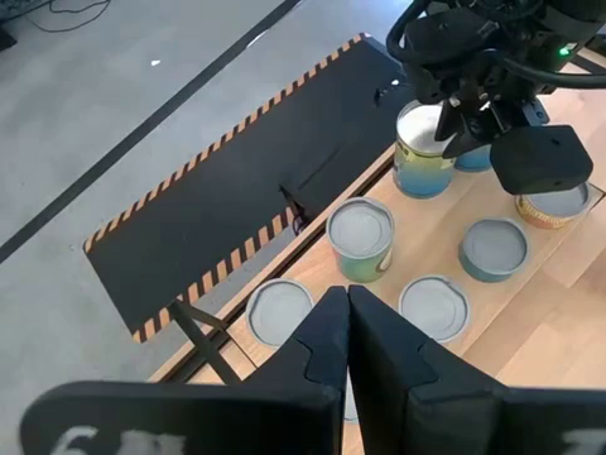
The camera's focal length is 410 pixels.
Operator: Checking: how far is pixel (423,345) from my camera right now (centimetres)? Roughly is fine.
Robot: 7cm, roughly.
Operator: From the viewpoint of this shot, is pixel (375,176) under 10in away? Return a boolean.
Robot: false
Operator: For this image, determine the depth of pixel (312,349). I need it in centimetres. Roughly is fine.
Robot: Roughly 7cm.
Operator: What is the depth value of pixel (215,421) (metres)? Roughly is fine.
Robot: Its depth is about 0.04m.
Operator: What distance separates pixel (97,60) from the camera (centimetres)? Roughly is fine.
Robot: Looks like 207cm.
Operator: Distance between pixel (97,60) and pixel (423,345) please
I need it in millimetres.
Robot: It's about 2427mm.
